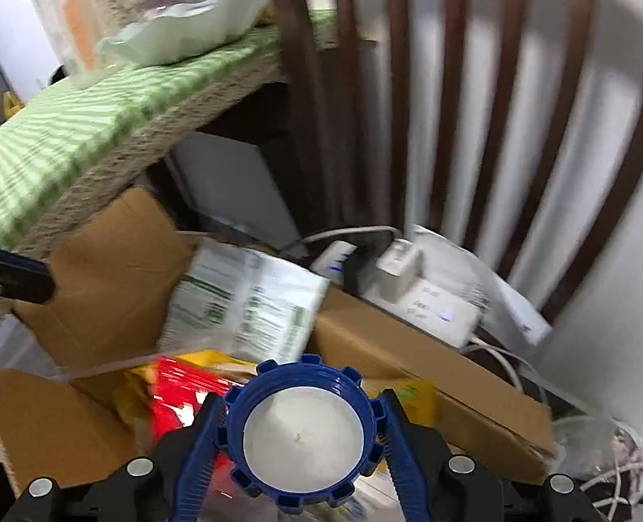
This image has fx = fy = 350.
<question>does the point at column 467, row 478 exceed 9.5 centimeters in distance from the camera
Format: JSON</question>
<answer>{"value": false}</answer>
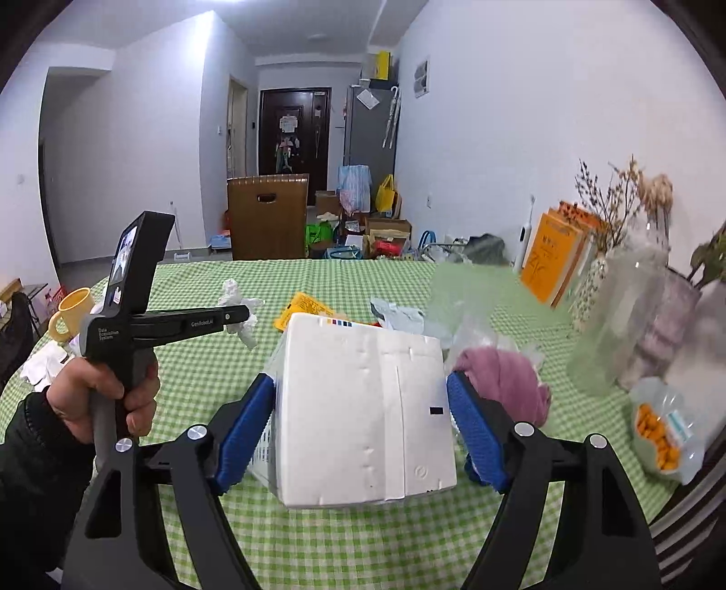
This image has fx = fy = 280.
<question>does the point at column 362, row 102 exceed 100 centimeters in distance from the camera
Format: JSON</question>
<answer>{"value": true}</answer>
